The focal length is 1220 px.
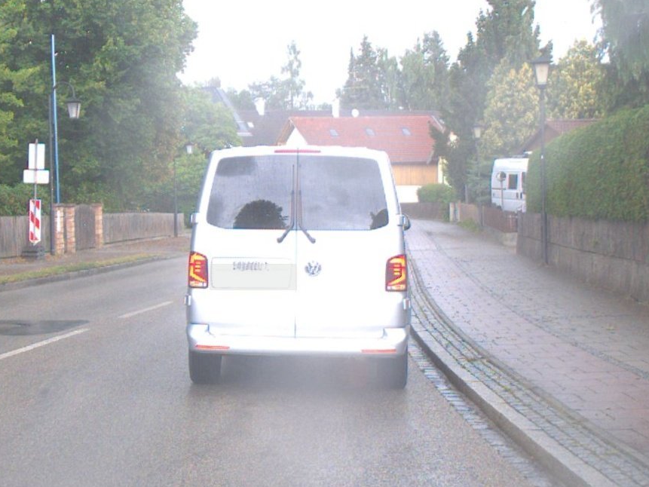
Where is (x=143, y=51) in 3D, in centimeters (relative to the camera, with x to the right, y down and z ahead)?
(-597, -604, 3966)

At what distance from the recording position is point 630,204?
17.8 metres

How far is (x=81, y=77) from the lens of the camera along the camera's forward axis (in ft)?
134

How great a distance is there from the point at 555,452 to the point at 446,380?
3.66 metres

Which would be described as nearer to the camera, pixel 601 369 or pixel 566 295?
pixel 601 369

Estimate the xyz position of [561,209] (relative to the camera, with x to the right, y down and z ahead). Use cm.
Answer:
(456, -65, 2426)

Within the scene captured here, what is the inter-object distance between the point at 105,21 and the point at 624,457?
34.1 m

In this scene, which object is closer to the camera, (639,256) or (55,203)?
(639,256)

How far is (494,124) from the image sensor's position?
5277 centimetres

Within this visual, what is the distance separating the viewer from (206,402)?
9.44 metres

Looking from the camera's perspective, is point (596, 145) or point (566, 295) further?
point (596, 145)

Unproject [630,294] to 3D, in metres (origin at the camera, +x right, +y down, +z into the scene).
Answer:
(4.25, 0.67, 17.59)

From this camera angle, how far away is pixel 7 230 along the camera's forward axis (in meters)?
29.7

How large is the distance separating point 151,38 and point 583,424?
33.0 m

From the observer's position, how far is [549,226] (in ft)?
86.9

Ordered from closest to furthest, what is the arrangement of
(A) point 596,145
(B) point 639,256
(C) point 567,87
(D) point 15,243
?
(B) point 639,256
(A) point 596,145
(D) point 15,243
(C) point 567,87

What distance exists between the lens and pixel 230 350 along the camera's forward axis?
376 inches

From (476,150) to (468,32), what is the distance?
5.19 m

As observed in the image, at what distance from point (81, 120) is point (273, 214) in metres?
29.3

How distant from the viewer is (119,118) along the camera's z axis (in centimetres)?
3929

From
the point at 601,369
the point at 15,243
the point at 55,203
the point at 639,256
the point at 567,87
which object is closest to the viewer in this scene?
the point at 601,369

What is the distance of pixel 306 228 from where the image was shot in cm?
955

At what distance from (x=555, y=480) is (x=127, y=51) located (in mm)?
34085
